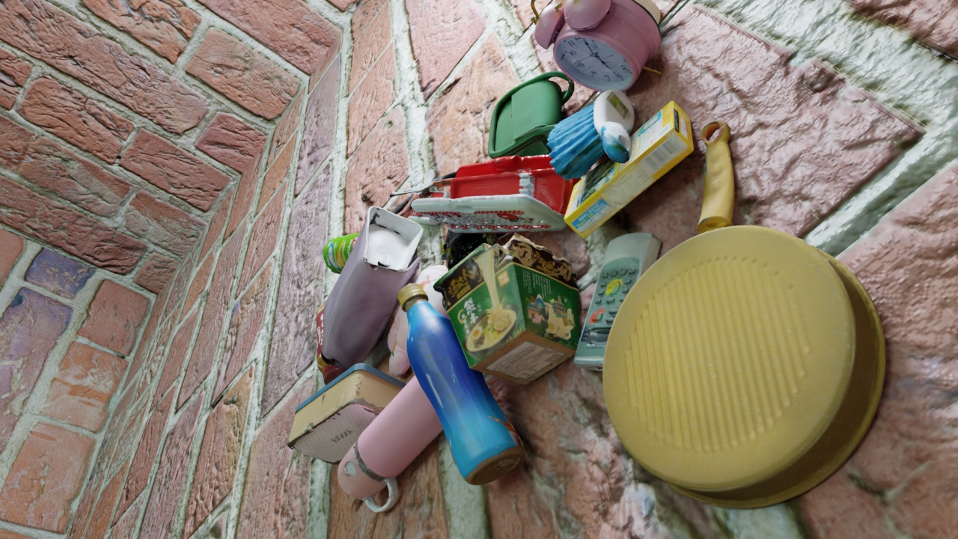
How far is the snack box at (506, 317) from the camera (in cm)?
68.2
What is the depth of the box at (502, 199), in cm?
80.7
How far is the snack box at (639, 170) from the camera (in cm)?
68.4
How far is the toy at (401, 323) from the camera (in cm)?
90.3
